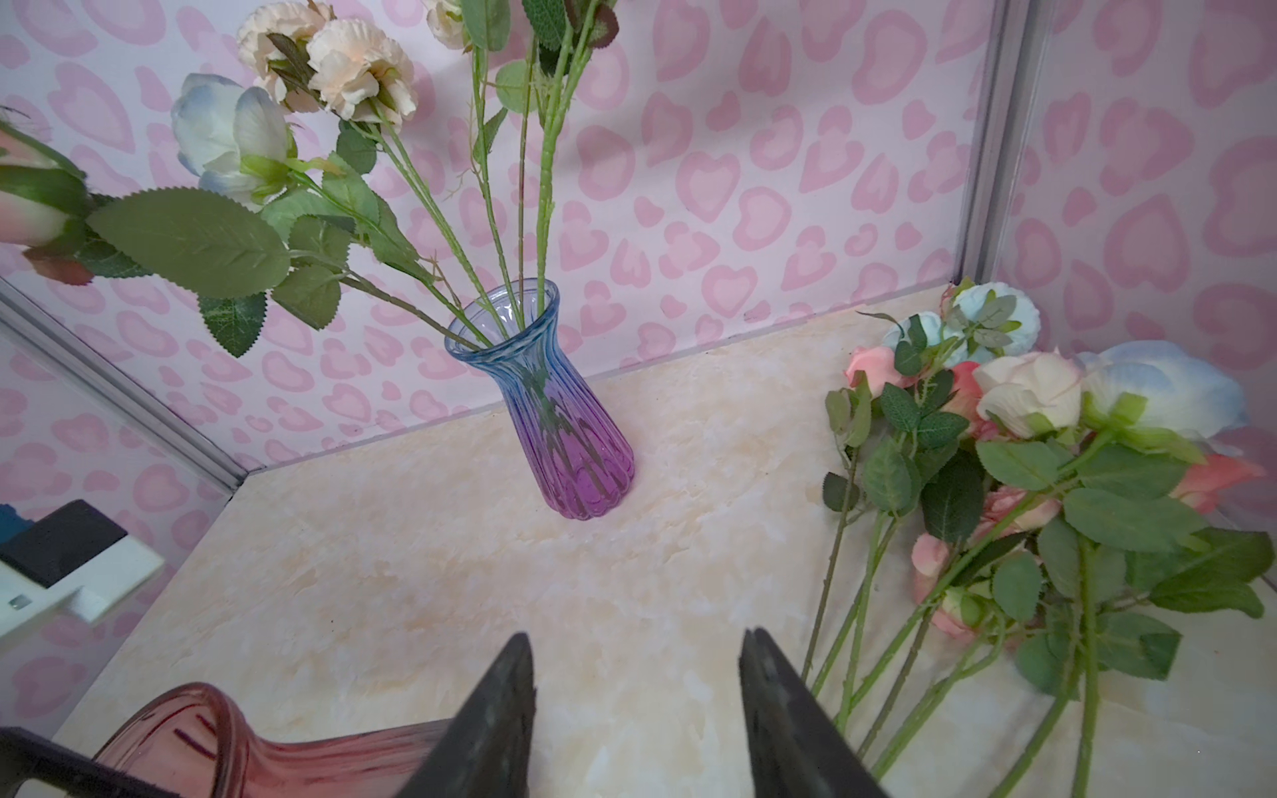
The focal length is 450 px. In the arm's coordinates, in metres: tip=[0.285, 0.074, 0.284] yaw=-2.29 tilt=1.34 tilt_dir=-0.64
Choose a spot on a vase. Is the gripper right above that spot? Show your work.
Vase: at (578, 453)
Going straight down, the gripper lands: below the image
Gap right in the image ≈ -0.112 m
Gap up in the image ≈ 0.250 m
Image right, in the arm's axes = (cos(yaw), sin(yaw)) = (cos(-2.29), sin(-2.29)) = (-0.659, -0.752)
Image up, in the arm's axes = (-sin(yaw), cos(yaw)) = (0.752, -0.659)
Move = gap right × image right + gap up × image up = -0.112 × (-0.659, -0.752) + 0.250 × (0.752, -0.659) = (0.262, -0.081) m
Goal = tip + move = (0.285, 0.074) + (0.262, -0.081) = (0.547, -0.007) m
Distance to move = √(0.262² + (-0.081)²) = 0.274 m
Lined up (within 0.02 m)? 0.274 ≥ 0.02, so no
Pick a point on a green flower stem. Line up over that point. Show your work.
Green flower stem: at (481, 54)
Going straight down, the gripper lands: below the image
Gap right in the image ≈ -0.088 m
Gap up in the image ≈ 0.395 m
Image right, in the arm's axes = (cos(yaw), sin(yaw)) = (cos(-2.29), sin(-2.29)) = (-0.659, -0.752)
Image up, in the arm's axes = (-sin(yaw), cos(yaw)) = (0.752, -0.659)
Move = gap right × image right + gap up × image up = -0.088 × (-0.659, -0.752) + 0.395 × (0.752, -0.659) = (0.355, -0.194) m
Goal = tip + move = (0.285, 0.074) + (0.355, -0.194) = (0.640, -0.120) m
Distance to move = √(0.355² + (-0.194)²) = 0.405 m
Lined up already (within 0.02 m)? 0.405 ≥ 0.02, so no
